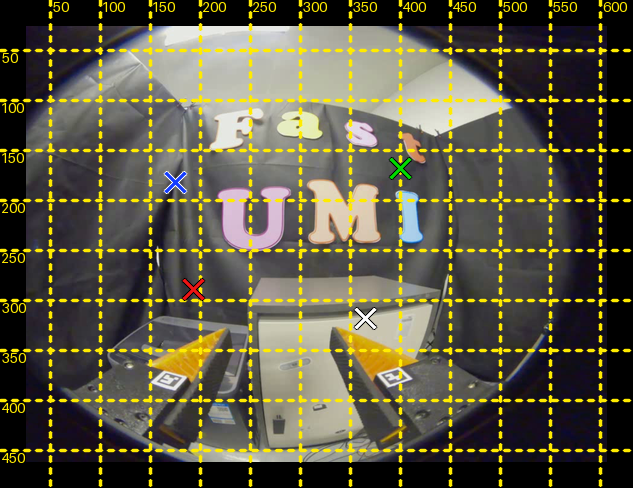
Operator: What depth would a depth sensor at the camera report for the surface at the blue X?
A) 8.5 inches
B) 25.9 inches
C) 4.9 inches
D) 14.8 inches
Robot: B)
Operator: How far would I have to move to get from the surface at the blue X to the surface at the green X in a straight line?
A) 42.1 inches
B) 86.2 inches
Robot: A)
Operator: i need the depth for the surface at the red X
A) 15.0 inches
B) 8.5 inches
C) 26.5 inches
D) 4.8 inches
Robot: C)
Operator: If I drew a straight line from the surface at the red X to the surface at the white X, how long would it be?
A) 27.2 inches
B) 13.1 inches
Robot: A)
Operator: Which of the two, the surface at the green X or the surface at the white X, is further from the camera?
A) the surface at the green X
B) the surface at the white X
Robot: A)
